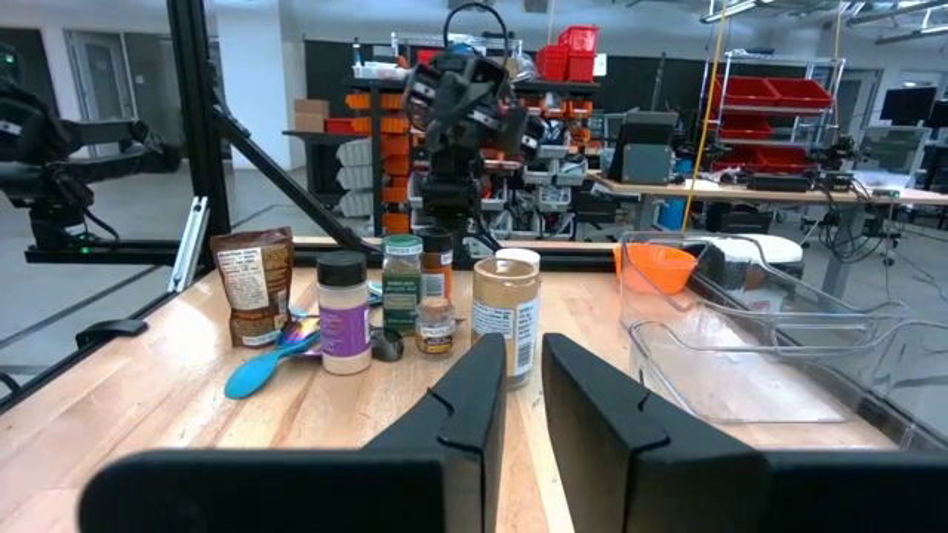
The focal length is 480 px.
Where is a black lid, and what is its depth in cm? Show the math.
Pixel: (341, 265)
Edge pixels: (317, 269), (365, 269)
Size in the image = 365 - 317 = 48 px
Real size ≈ 4.1 cm
Depth = focal length · real size / size in the image = 480 · 4.1 / 48 = 41.0 cm
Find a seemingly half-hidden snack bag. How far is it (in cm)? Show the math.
Pixel: (252, 252)
Edge pixels: (250, 232), (264, 344)
Size in the image = √((264 - 250)² + (344 - 232)²) = 113 px
Real size ≈ 11.3 cm
Depth = focal length · real size / size in the image = 480 · 11.3 / 113 = 48.0 cm
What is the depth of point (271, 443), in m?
0.354
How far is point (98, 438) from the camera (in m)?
0.351
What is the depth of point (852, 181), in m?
2.330
